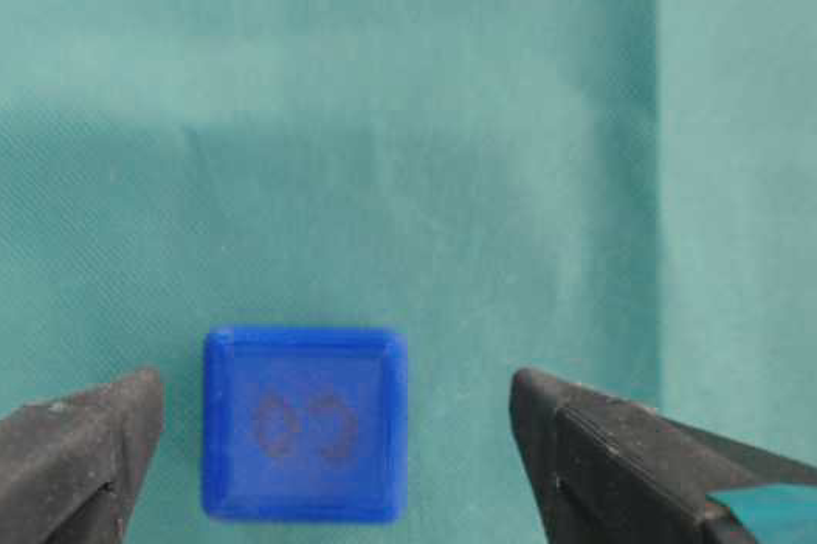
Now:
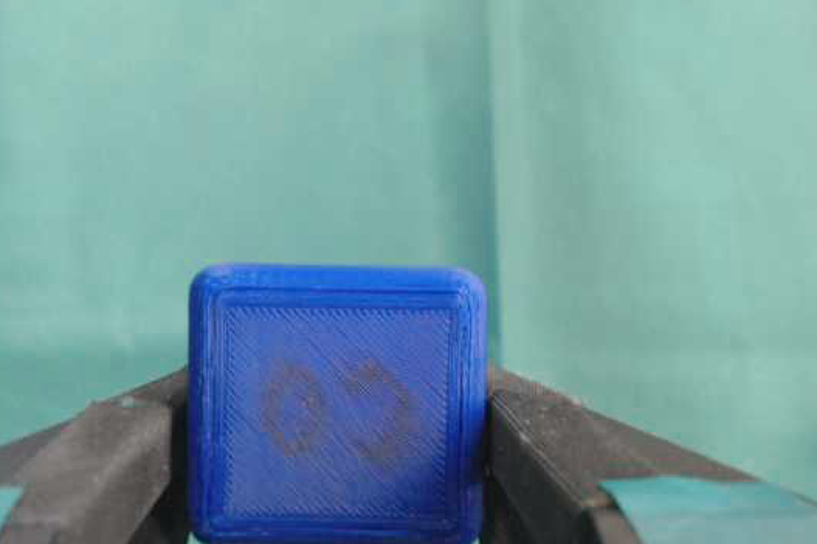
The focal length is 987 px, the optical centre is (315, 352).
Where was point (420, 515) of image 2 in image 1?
moved
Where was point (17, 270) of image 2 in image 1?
out of view
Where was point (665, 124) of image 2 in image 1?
out of view
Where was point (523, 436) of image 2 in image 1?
on the gripper
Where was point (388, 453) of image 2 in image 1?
moved
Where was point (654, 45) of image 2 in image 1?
out of view
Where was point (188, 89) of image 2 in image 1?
out of view
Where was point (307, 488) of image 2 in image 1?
moved
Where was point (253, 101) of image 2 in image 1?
out of view
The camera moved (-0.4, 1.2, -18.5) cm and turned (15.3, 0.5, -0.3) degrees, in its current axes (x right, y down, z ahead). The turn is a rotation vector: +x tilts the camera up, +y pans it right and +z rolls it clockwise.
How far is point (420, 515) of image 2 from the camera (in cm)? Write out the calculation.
In image 1: it moved, so can't triangulate
Depth: about 14.0 cm
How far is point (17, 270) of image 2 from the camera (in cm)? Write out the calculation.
In image 1: out of view, so can't triangulate
Depth: about 42.2 cm
